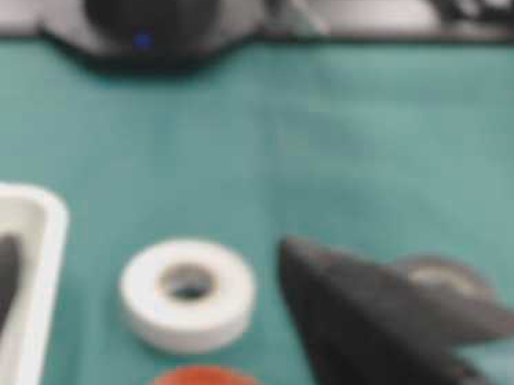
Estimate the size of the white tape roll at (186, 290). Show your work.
Actual size ~ 7.5 cm
Edge pixels: (121, 297), (254, 297)
Size in pixels = 254 - 121 = 133 px
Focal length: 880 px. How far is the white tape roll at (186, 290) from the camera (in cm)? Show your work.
Distance = focal length * actual size / size in pixels = 880 * 7.5 / 133 = 49.6 cm
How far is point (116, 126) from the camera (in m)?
0.67
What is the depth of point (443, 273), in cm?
51.8
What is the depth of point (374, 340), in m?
0.12
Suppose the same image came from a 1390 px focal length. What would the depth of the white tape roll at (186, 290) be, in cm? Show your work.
Distance = focal length * actual size / size in pixels = 1390 * 7.5 / 133 = 78.4 cm
